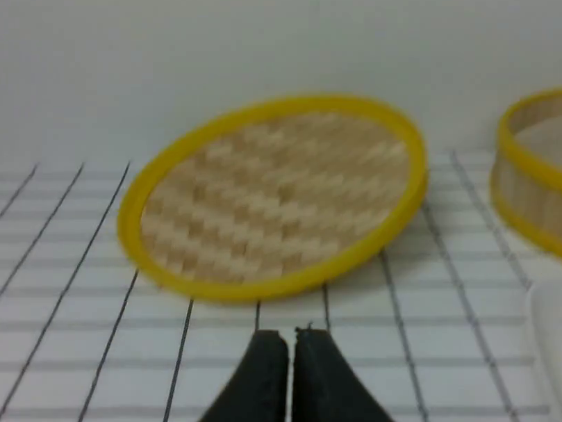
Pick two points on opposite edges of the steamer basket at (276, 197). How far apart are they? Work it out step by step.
Real span ≈ 24.4 cm
Edge pixels: (121, 241), (425, 159)
Span in pixels = √((425 - 121)² + (241 - 159)²) = 315 px
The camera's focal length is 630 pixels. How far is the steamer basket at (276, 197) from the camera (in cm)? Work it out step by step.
Distance from the camera = focal length × real span / span in pixels = 630 × 24.4 / 315 = 48.8 cm
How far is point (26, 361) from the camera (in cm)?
39.6
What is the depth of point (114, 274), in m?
0.48
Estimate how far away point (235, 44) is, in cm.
59.0
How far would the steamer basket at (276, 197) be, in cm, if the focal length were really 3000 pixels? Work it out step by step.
Distance from the camera = focal length × real span / span in pixels = 3000 × 24.4 / 315 = 232.4 cm
